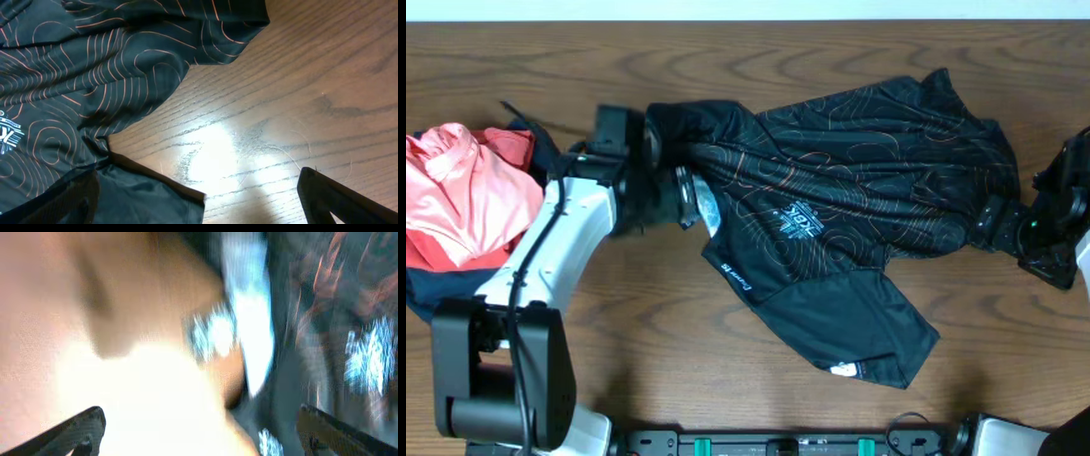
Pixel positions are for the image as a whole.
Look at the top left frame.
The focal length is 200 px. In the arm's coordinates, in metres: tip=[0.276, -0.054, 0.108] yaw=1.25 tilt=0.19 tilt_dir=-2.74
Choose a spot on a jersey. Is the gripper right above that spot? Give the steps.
Jersey: pixel (94, 62)
Going straight down, the gripper lands at: (212, 112)
Offset right in the image ~ -0.126 m
Offset up in the image ~ 0.049 m
Image right, in the arm's axes = (cos(yaw), sin(yaw)) = (cos(1.25), sin(1.25)) = (0.315, 0.949)
Image up, in the arm's axes = (-sin(yaw), cos(yaw)) = (-0.949, 0.315)
Move = offset right * image right + offset up * image up = -0.126 * (0.315, 0.949) + 0.049 * (-0.949, 0.315) = (-0.086, -0.104) m
New position = tip + move = (0.276, -0.054) + (-0.086, -0.104) = (0.190, -0.158) m
Length of the move = sqrt((-0.086)**2 + (-0.104)**2) = 0.135 m
Lined up (within 0.02 m)? 0.135 >= 0.02, so no
